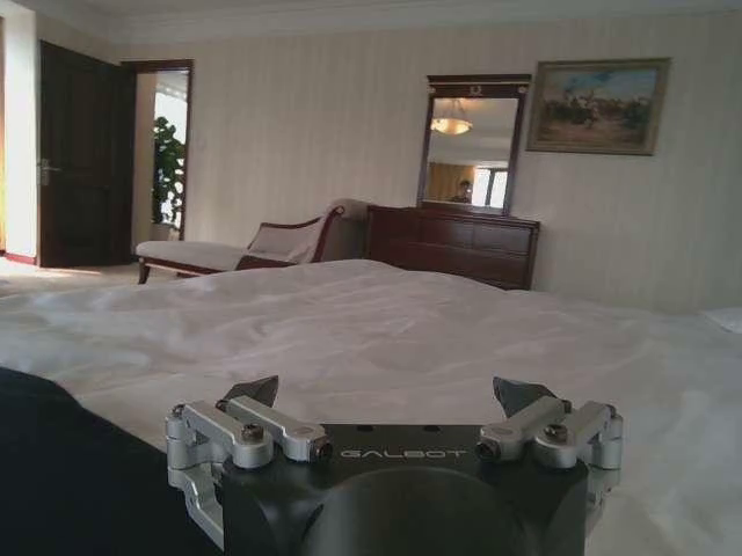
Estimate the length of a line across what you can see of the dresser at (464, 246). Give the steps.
Real size: about 114.0 cm
Edges: (367, 233), (535, 257)
Size in pixels = sqrt((535 - 367)^2 + (257 - 233)^2) = 170 px
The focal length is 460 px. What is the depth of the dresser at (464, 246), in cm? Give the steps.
Depth = focal length * real size / size in pixels = 460 * 114.0 / 170 = 308.5 cm
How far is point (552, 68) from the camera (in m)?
3.13
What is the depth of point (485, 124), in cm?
330.7
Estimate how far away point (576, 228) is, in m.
3.17
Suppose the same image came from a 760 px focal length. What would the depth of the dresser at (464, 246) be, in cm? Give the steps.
Depth = focal length * real size / size in pixels = 760 * 114.0 / 170 = 509.6 cm
